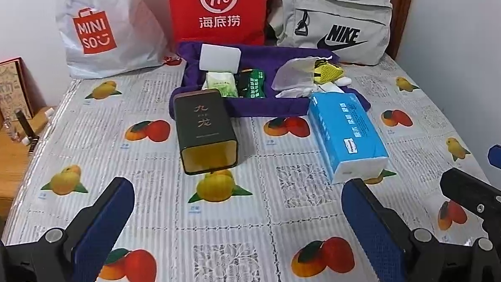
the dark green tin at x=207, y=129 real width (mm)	79
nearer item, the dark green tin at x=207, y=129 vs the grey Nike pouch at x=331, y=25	dark green tin
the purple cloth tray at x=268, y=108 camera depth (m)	0.467
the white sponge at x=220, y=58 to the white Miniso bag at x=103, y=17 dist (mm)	260
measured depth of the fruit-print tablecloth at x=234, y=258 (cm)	27.7
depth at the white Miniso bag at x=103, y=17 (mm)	447
